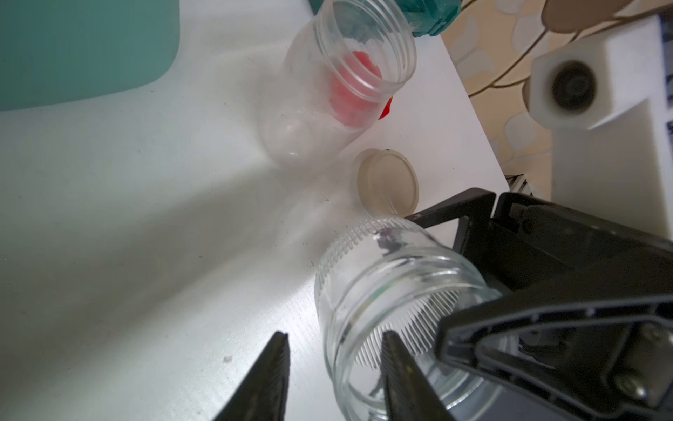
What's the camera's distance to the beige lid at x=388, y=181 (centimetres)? About 27.2 cm from the camera.
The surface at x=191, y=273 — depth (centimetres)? 17.6 cm, roughly.
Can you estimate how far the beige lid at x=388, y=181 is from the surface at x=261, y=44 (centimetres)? About 18.7 cm, straight-line.
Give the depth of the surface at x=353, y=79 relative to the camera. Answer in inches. I'd estimate 5.3 in.
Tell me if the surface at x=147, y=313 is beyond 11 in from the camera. No
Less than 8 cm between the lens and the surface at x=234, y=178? No
